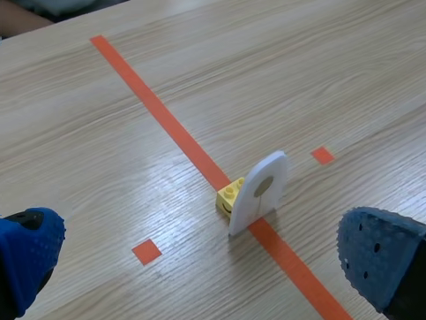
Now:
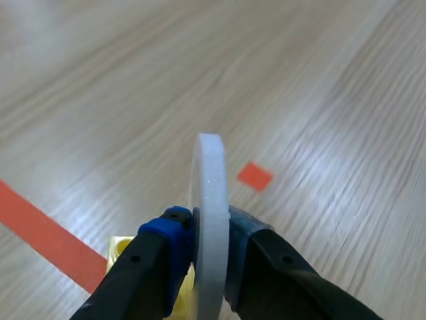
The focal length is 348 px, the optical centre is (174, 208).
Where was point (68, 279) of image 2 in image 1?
[201, 176]
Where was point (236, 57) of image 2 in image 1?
[341, 78]
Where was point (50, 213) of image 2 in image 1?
[199, 142]
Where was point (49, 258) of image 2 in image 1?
[194, 164]
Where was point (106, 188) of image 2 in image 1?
[232, 138]
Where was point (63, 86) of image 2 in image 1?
[220, 73]
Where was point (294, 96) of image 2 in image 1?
[371, 114]
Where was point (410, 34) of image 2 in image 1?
out of view
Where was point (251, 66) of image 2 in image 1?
[349, 87]
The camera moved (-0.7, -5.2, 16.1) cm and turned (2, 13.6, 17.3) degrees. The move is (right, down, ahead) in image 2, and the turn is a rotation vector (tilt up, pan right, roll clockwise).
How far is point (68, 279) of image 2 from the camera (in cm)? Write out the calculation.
Same point in image 1: (201, 176)
Lens distortion: small
Corrected for the turn = (201, 176) rotated by (-2, -13.6, -17.3) degrees = (110, 194)
Disparity in y = 194 - 279 = -85 px
Pixels from centre = 194 - 208 = -14 px
Depth = (focal length * move down - pixels from centre * move ahead) / disparity = (348 * (-5.2) - (-14) * 16.1) / (-85) = (-1809.6 - (-225.4)) / (-85) = -1584.2 / (-85) = 18.6 cm
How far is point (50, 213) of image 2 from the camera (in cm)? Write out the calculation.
Same point in image 1: (199, 142)
Lens distortion: small
Corrected for the turn = (199, 142) rotated by (-2, -13.6, -17.3) degrees = (98, 161)
Disparity in y = 161 - 213 = -52 px
Pixels from centre = 161 - 208 = -47 px
Depth = (focal length * move down - pixels from centre * move ahead) / disparity = (348 * (-5.2) - (-47) * 16.1) / (-52) = (-1809.6 - (-756.7)) / (-52) = -1052.9 / (-52) = 20.2 cm
